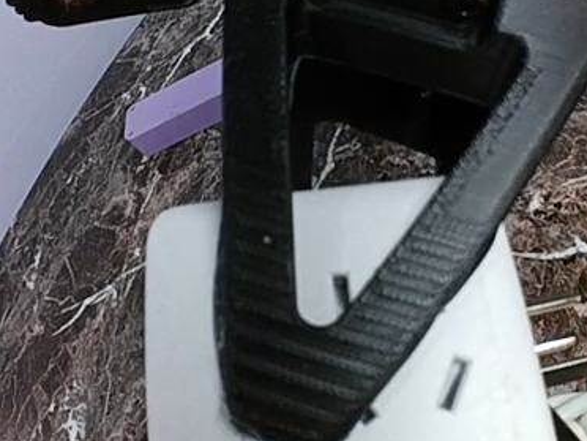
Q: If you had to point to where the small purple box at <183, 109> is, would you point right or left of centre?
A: Left
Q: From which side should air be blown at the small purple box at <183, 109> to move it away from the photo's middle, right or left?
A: Right
